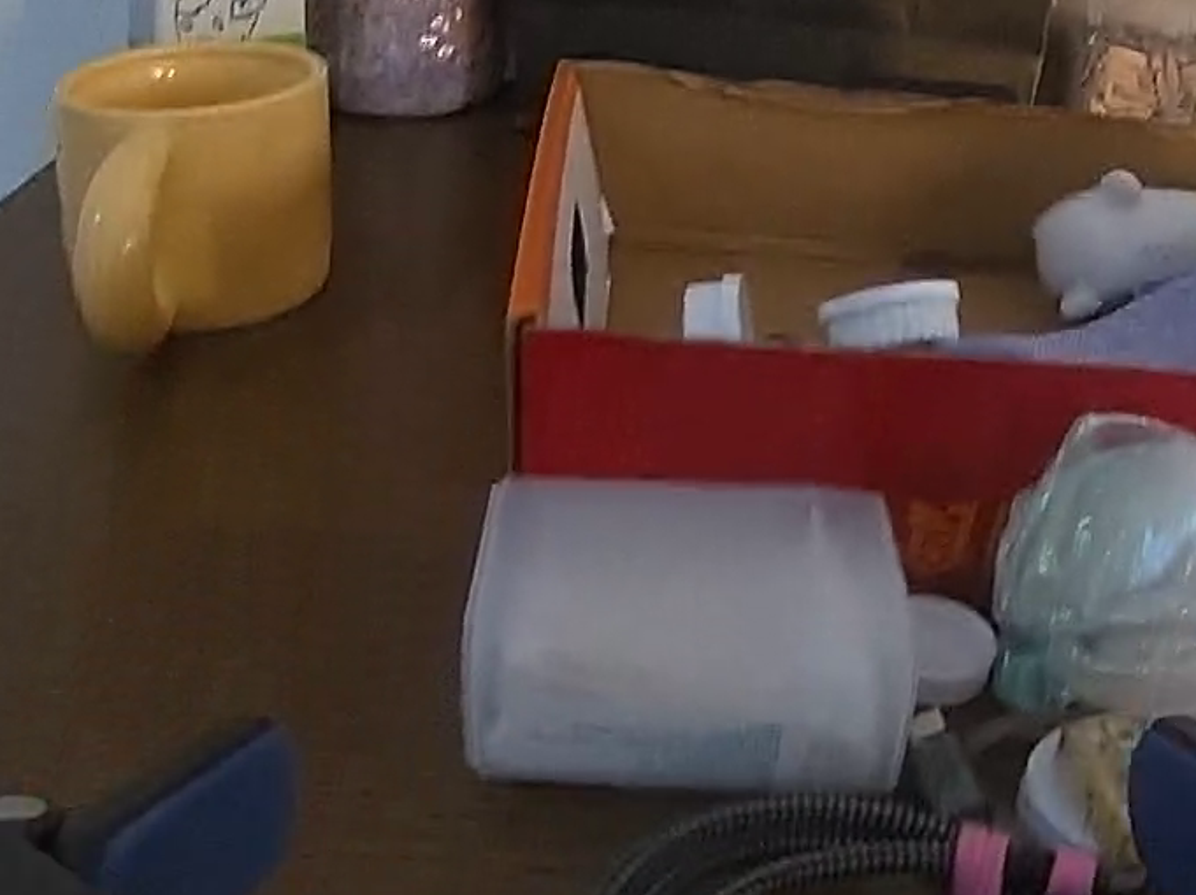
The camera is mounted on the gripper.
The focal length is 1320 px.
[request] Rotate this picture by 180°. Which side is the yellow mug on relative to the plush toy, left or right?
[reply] Right
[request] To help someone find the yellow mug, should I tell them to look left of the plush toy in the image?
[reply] Yes
